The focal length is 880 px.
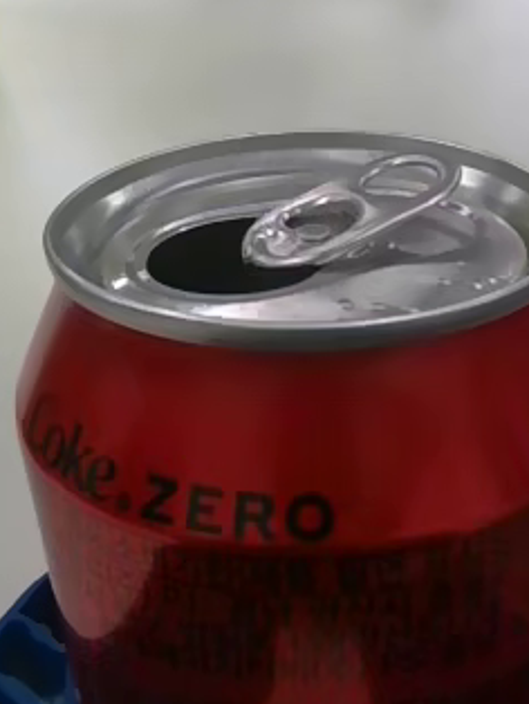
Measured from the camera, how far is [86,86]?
45.1 centimetres

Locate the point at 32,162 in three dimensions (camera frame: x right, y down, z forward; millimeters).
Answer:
(-102, -84, 390)

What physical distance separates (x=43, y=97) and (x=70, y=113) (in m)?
0.023

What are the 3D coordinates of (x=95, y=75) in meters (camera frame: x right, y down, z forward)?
(-0.090, -0.147, 0.463)

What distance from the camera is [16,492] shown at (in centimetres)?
24.9

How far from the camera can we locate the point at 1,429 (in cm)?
26.7

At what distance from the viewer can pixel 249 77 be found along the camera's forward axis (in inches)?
18.35

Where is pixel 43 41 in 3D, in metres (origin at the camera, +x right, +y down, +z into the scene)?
(-0.125, -0.177, 0.497)

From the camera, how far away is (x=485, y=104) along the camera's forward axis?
17.56 inches

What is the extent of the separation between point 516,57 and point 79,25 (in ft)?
0.851

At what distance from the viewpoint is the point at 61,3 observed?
542mm

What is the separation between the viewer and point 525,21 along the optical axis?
1.779 feet

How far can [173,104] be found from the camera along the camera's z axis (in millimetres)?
437

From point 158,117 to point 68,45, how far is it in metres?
0.106

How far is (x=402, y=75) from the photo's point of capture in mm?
472

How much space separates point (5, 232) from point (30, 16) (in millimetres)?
239
